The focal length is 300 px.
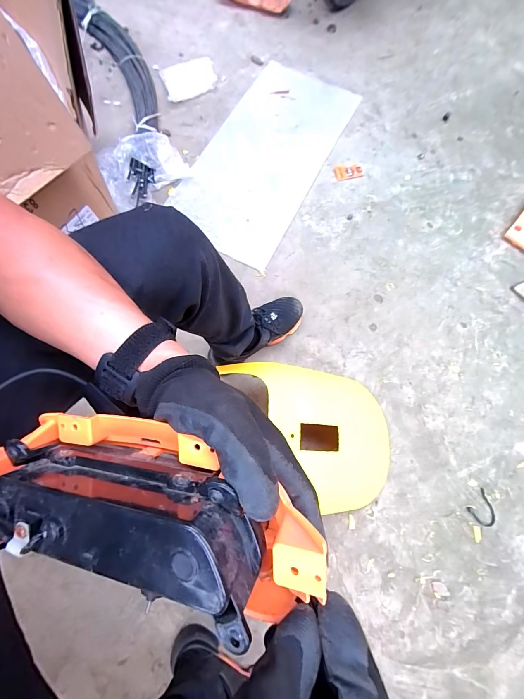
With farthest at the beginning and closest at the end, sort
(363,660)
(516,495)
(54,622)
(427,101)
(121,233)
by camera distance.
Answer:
(427,101) → (516,495) → (54,622) → (121,233) → (363,660)

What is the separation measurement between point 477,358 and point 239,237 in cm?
74.6

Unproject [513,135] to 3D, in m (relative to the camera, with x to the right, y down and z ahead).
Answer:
(0.866, -0.736, 1.021)

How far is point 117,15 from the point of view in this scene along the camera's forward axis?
48.18 inches

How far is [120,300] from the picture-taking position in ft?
0.78

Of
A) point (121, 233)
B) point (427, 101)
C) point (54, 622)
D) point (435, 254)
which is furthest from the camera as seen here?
point (427, 101)

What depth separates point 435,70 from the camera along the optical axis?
1104 mm

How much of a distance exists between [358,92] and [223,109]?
1.582 ft

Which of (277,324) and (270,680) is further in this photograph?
(277,324)

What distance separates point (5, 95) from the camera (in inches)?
18.29

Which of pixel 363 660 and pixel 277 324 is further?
pixel 277 324

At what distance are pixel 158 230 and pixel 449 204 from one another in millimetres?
1001

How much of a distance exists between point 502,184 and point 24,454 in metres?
1.35

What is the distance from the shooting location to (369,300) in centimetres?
83.0

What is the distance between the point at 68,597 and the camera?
60.0 cm

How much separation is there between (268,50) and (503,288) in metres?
1.17

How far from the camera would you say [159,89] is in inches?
40.13

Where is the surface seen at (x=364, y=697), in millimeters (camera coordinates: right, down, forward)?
(43, 144, 123)

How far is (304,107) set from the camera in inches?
39.99

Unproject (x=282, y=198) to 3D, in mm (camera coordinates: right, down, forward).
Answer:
(64, -462, 910)

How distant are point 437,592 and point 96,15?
2000 millimetres

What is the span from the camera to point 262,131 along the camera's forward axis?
967 mm

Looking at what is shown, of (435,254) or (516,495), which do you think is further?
(435,254)
